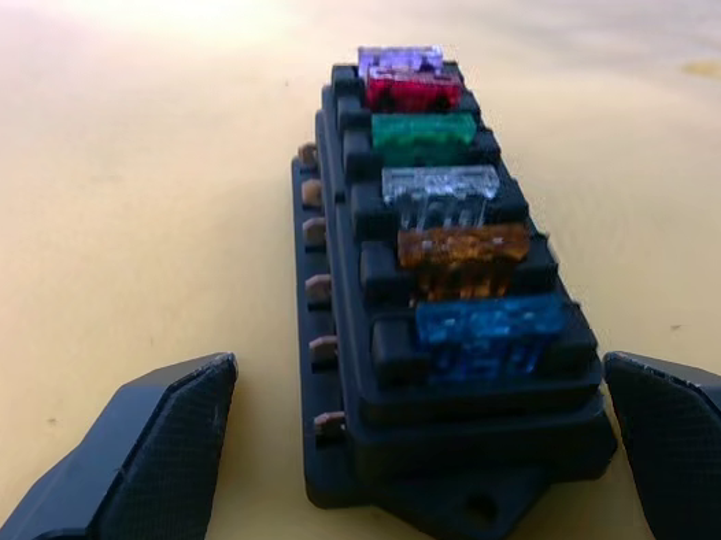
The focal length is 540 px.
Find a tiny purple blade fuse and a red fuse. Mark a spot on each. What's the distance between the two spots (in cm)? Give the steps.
Tiny purple blade fuse: at (414, 58), depth ~ 13.0 cm
Red fuse: at (411, 92), depth ~ 12.1 cm
Gap in the image plane ~ 1.2 cm
Depth gap = 13.0 - 12.1 = 0.9 cm
Total distance = sqrt(gap in the image plane**2 + depth gap**2) = sqrt(1.2**2 + 0.9**2) = 1.5 cm
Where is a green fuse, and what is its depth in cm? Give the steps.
Position in the image: (411, 140)
Edge pixels: (373, 140), (473, 139)
Apparent size = sqrt((473 - 373)**2 + (140 - 139)**2) = 100 px
True size ~ 2.1 cm
Depth = focal length * true size / apparent size = 540 * 2.1 / 100 = 11.3 cm
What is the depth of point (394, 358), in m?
0.08
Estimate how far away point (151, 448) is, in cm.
6.7
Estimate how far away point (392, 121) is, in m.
0.11
